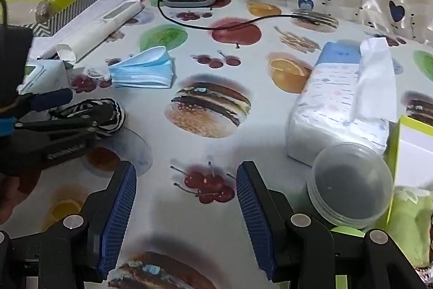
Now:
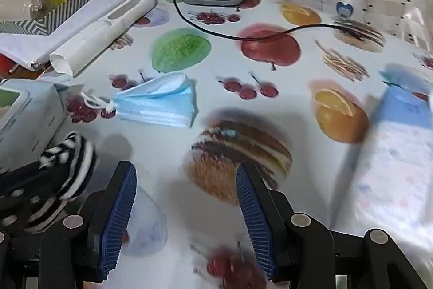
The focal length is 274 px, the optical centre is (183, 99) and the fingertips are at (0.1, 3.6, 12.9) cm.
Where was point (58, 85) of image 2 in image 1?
[66, 63]
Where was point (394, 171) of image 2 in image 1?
[324, 89]
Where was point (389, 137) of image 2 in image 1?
[322, 72]
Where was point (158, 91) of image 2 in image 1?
[144, 61]
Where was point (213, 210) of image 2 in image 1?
[188, 140]
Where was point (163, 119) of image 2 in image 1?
[148, 80]
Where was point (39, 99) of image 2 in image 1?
[51, 71]
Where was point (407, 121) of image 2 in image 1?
[337, 61]
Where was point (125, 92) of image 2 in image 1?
[119, 63]
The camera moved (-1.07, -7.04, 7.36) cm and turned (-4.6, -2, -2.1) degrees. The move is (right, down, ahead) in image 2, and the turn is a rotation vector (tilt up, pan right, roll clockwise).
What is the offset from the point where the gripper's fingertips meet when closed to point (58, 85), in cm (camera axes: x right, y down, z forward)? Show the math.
Same point in image 1: (66, 63)
Lens distortion: too large to triangulate
Depth ≈ 28.3 cm
Right of the camera ≈ -14.0 cm
Down from the camera ≈ -1.6 cm
From the fingertips = (right, down, depth) - fingertips = (-14.0, -1.6, 28.3) - (0.1, 3.6, 12.9) = (-14.1, -5.2, 15.4) cm
Would the fingertips close on that exact spot? no
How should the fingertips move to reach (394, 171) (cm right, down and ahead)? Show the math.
Same point in image 1: (324, 89)
Lens distortion: too large to triangulate
Depth ≈ 14.2 cm
Right of the camera ≈ 14.5 cm
Down from the camera ≈ 4.9 cm
From the fingertips = (right, down, depth) - fingertips = (14.5, 4.9, 14.2) - (0.1, 3.6, 12.9) = (14.4, 1.3, 1.3) cm
Would the fingertips close on that exact spot? no
